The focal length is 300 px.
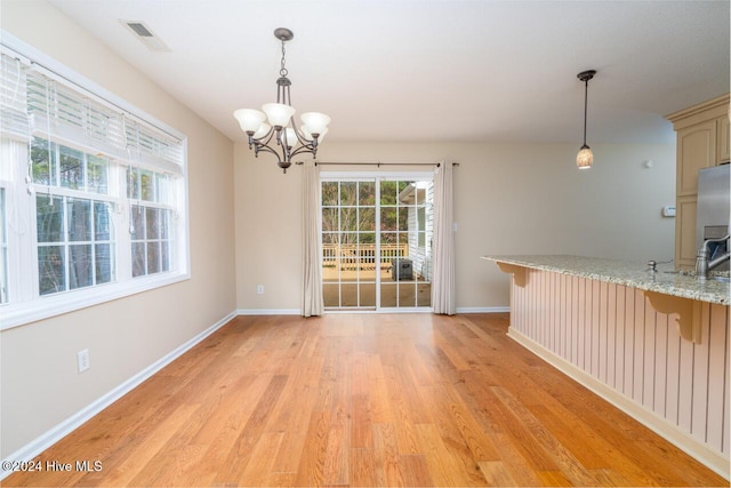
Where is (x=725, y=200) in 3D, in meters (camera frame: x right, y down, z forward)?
(3.34, -0.40, 2.74)

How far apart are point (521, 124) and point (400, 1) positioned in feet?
8.58

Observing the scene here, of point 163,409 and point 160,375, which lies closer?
point 163,409

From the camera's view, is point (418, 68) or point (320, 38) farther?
point (418, 68)

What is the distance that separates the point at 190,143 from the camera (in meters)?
3.20

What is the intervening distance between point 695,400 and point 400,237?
3.29 meters

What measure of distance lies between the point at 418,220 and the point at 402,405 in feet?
9.53

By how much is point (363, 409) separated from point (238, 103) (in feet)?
10.0

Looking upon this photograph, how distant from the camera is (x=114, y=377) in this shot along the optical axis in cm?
216

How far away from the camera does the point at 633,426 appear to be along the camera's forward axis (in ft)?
5.99

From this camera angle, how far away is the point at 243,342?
3.30m

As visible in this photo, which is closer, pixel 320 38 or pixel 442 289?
pixel 320 38

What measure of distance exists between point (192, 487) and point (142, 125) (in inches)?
104

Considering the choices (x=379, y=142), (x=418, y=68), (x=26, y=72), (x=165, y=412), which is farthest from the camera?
(x=379, y=142)

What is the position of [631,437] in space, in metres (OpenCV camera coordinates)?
(1.55, 1.13, 1.73)

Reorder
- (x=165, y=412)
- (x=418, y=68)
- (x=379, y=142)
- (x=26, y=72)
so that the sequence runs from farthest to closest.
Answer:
1. (x=379, y=142)
2. (x=418, y=68)
3. (x=165, y=412)
4. (x=26, y=72)

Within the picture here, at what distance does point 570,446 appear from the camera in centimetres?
166

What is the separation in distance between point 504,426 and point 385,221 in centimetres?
305

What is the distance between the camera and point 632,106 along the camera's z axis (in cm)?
319

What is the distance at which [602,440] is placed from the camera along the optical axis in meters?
1.70

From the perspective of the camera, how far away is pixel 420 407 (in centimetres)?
203

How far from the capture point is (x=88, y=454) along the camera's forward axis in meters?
1.62

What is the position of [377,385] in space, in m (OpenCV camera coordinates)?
(0.09, 1.11, 2.33)
